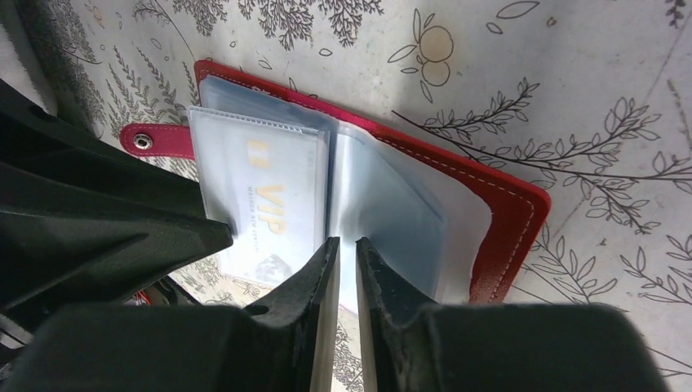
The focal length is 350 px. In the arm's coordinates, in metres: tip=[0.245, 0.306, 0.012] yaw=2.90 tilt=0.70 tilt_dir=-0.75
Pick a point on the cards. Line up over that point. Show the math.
Cards: pixel (261, 197)
Spot straight below the gripper: (348, 243)
Offset right in the picture ≈ -0.035 m
Offset up in the picture ≈ 0.016 m
Picture right, in the arm's axes = (cos(yaw), sin(yaw)) = (cos(2.90), sin(2.90)) = (-0.971, 0.239)
Picture up, in the arm's axes = (-sin(yaw), cos(yaw)) = (-0.239, -0.971)
Move = offset right * picture right + offset up * picture up = -0.035 * (-0.971, 0.239) + 0.016 * (-0.239, -0.971) = (0.030, -0.024) m
Goal = tip + move = (0.245, 0.306) + (0.030, -0.024) = (0.275, 0.282) m
Length of the move = sqrt(0.030^2 + (-0.024)^2) = 0.038 m
Lined up before moving (within 0.02 m)? 0.038 >= 0.02, so no
